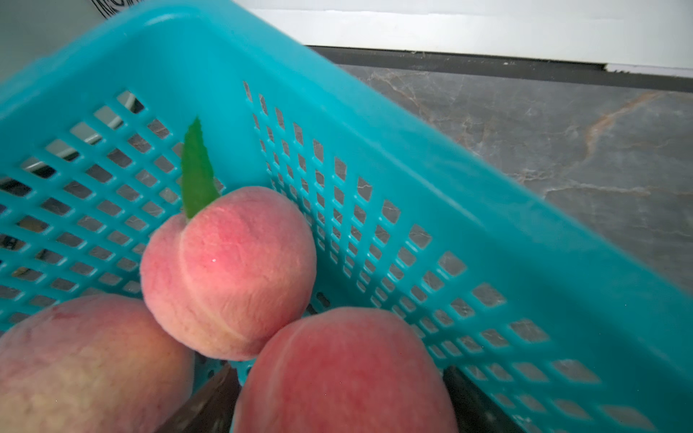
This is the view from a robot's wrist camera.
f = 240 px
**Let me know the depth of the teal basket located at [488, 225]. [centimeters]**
5.3 centimeters

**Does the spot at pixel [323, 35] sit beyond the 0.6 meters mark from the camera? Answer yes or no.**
No

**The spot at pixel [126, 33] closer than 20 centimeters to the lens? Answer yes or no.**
Yes

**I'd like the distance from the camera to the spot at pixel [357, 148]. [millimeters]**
68 millimeters

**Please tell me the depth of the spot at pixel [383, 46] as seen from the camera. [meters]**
0.250 meters

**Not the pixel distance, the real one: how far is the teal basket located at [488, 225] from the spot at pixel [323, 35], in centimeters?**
27.7 centimeters

